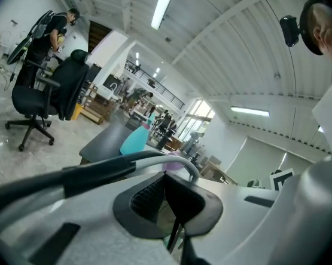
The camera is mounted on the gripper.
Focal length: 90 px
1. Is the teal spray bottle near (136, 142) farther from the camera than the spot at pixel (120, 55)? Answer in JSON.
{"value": false}
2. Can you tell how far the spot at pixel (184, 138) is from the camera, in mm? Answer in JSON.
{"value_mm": 4456}
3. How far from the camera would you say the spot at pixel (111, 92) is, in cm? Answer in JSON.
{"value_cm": 183.7}
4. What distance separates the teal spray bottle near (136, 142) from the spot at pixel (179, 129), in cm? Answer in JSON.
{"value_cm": 431.9}
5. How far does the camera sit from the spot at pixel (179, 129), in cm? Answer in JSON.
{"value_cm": 456.2}
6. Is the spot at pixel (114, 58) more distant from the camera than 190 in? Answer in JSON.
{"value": false}
